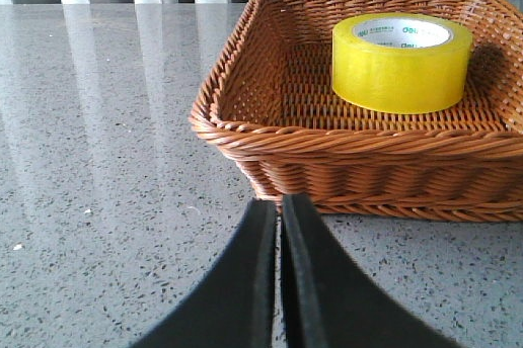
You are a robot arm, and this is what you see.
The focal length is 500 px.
The span of the tape from edge to edge is 10.7cm.
The picture puts the brown wicker basket at a depth of 23.8cm.
